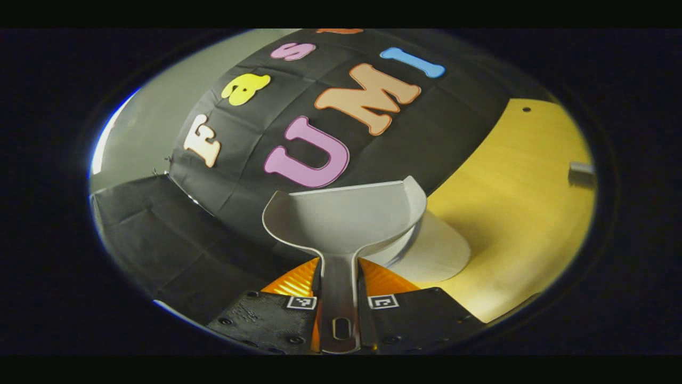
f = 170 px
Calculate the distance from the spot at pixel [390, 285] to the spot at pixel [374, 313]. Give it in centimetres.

3.2 centimetres

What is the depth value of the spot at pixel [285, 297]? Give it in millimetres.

66 millimetres

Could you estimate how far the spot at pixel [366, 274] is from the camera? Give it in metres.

0.099 metres

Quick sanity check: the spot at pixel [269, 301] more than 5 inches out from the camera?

No

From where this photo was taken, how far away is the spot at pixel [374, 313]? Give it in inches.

2.2 inches

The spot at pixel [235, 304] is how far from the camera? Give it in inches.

2.1 inches

